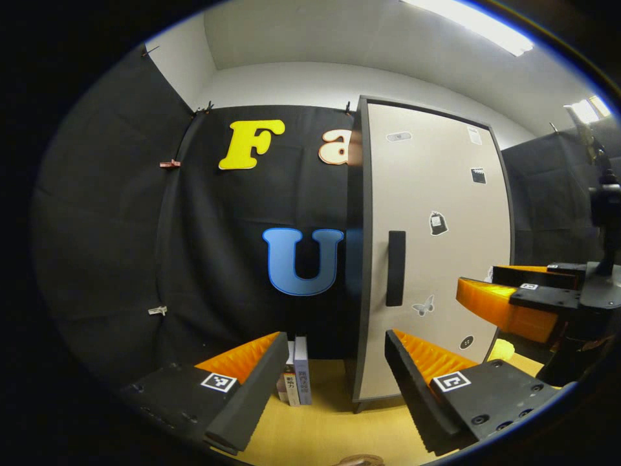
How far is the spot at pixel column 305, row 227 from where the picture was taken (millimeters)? 837mm
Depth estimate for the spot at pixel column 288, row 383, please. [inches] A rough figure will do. 16in
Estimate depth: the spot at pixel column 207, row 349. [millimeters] 747mm
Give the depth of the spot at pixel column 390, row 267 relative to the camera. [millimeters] 323mm
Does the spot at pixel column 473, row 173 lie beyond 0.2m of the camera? yep
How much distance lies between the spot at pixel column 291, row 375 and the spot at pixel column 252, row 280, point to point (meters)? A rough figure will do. 0.47m
